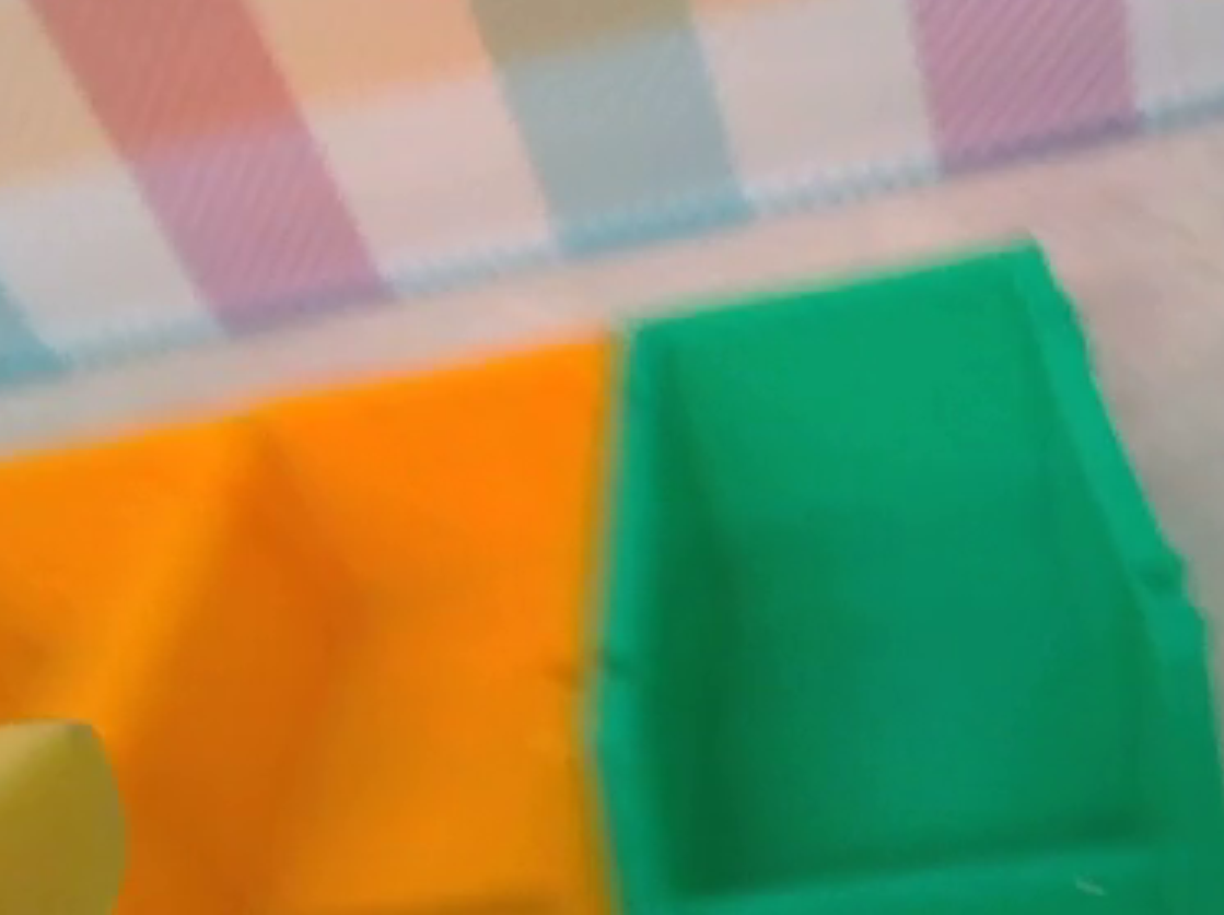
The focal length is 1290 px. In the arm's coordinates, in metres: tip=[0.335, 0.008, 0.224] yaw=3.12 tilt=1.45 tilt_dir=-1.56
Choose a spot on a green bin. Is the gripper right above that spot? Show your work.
Green bin: pixel (887, 605)
Where the gripper would land: below the picture
Gap right in the picture ≈ -0.010 m
Gap up in the picture ≈ 0.196 m
Picture right, in the arm's axes = (cos(yaw), sin(yaw)) = (cos(3.12), sin(3.12)) = (-1.000, 0.022)
Picture up, in the arm's axes = (-sin(yaw), cos(yaw)) = (-0.022, -1.000)
Move = gap right * picture right + gap up * picture up = -0.010 * (-1.000, 0.022) + 0.196 * (-0.022, -1.000) = (0.006, -0.196) m
Goal = tip + move = (0.335, 0.008) + (0.006, -0.196) = (0.341, -0.188) m
Length of the move = sqrt(0.006^2 + (-0.196)^2) = 0.196 m
Lined up (within 0.02 m)? 0.196 >= 0.02, so no
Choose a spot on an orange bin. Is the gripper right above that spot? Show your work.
Orange bin: pixel (306, 654)
Where the gripper would land: below the picture
Gap right in the picture ≈ -0.176 m
Gap up in the picture ≈ 0.194 m
Picture right, in the arm's axes = (cos(yaw), sin(yaw)) = (cos(3.12), sin(3.12)) = (-1.000, 0.022)
Picture up, in the arm's axes = (-sin(yaw), cos(yaw)) = (-0.022, -1.000)
Move = gap right * picture right + gap up * picture up = -0.176 * (-1.000, 0.022) + 0.194 * (-0.022, -1.000) = (0.172, -0.198) m
Goal = tip + move = (0.335, 0.008) + (0.172, -0.198) = (0.507, -0.190) m
Length of the move = sqrt(0.172^2 + (-0.198)^2) = 0.262 m
Lined up (within 0.02 m)? 0.262 >= 0.02, so no
